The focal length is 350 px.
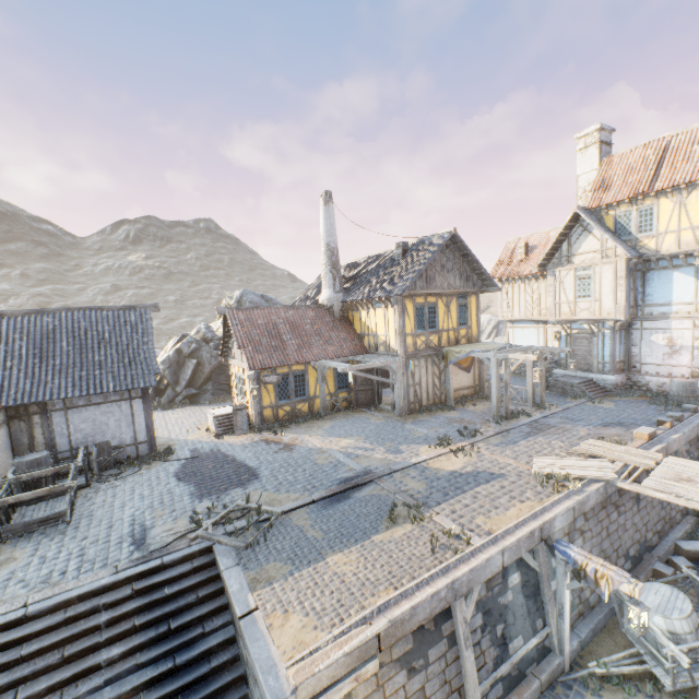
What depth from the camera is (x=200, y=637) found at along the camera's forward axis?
693cm

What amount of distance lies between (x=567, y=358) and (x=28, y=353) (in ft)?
83.4

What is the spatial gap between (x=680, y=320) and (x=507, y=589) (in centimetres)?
1678

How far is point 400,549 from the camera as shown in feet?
25.0

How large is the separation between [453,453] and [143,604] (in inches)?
372

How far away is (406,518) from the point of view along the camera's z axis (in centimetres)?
876

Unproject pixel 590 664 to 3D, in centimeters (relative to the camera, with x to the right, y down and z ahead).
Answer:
(539, 705, 782)

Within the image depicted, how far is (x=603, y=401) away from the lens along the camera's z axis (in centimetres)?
1742

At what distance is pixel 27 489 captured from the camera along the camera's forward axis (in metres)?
11.0

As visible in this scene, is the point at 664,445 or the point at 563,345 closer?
the point at 664,445

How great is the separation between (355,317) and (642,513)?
14384mm

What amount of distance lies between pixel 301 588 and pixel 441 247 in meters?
15.5

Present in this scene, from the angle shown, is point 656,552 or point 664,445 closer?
point 656,552

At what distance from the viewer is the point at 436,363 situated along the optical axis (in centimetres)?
1806

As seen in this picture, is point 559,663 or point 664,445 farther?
point 664,445

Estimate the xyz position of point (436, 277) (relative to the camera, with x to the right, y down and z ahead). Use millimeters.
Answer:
(4324, -3563, 17406)

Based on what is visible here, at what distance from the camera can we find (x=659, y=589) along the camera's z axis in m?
7.85

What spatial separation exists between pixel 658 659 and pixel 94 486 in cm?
1566

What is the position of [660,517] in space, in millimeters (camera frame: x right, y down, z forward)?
(10294, 5554, 11578)

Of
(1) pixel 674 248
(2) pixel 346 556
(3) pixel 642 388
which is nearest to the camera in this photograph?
(2) pixel 346 556

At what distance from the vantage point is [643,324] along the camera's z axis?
18.0 m

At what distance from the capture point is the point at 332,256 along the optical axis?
20.0 meters

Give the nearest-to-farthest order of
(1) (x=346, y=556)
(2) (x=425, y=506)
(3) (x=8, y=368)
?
(1) (x=346, y=556) → (2) (x=425, y=506) → (3) (x=8, y=368)
